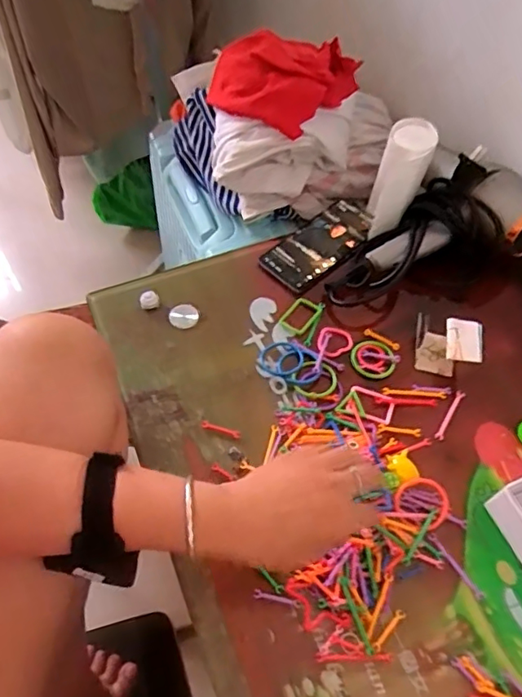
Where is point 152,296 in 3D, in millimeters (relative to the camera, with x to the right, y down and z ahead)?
(-127, -60, 627)

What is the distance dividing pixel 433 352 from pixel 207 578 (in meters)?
0.339

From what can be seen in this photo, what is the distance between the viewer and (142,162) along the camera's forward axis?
1.345 meters

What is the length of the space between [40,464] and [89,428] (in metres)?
0.078

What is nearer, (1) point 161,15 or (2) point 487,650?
(2) point 487,650

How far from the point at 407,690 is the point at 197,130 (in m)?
0.735

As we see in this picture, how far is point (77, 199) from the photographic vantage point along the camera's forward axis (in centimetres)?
152.7

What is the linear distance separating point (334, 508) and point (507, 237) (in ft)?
1.321

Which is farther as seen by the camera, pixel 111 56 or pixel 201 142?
pixel 111 56

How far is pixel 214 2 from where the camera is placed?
1089 millimetres

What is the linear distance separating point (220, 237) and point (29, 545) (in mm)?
541

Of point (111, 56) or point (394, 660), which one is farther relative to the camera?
point (111, 56)

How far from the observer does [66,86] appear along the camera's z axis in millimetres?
1137

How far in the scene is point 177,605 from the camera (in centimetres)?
87.5

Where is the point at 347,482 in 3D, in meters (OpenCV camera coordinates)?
(0.061, 0.097, 0.401)

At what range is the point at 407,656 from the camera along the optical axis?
46.2 centimetres

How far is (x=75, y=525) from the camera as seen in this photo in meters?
0.355

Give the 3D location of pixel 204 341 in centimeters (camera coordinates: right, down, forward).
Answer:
(-6.7, -0.8, 62.4)

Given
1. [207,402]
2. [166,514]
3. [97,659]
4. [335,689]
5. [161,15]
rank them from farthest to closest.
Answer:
[161,15] > [97,659] > [207,402] > [335,689] > [166,514]

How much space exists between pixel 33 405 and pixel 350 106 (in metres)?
0.579

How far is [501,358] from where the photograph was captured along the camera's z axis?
0.627m

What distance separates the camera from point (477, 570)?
504mm

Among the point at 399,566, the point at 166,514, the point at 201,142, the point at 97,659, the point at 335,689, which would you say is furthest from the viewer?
the point at 201,142
